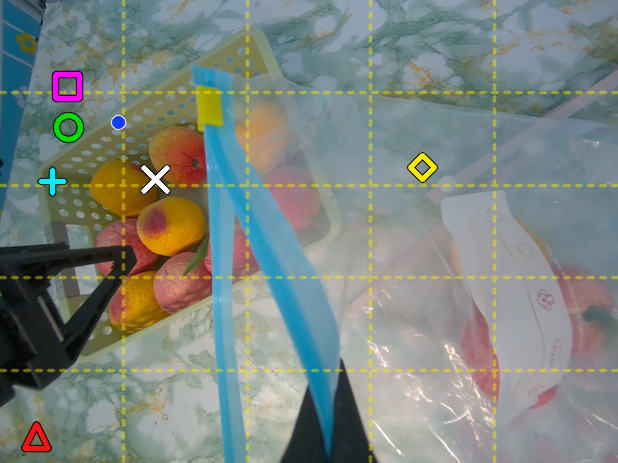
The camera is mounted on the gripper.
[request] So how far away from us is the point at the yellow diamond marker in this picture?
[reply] Along the camera's viewing axis, the point at the yellow diamond marker is 27.7 centimetres out.
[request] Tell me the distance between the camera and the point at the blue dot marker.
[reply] From the viewpoint of this photo, the point at the blue dot marker is 29.3 centimetres away.
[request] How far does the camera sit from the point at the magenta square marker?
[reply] The photo places the point at the magenta square marker at a depth of 41.9 centimetres.
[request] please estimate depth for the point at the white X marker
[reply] The z-distance from the camera to the point at the white X marker is 35.5 centimetres.
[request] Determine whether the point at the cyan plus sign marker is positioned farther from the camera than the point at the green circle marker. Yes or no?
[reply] No.
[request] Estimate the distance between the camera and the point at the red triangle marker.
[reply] From the look of it, the point at the red triangle marker is 35.9 centimetres from the camera.
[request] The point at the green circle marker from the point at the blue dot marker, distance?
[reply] The distance from the point at the green circle marker to the point at the blue dot marker is 19.7 centimetres.
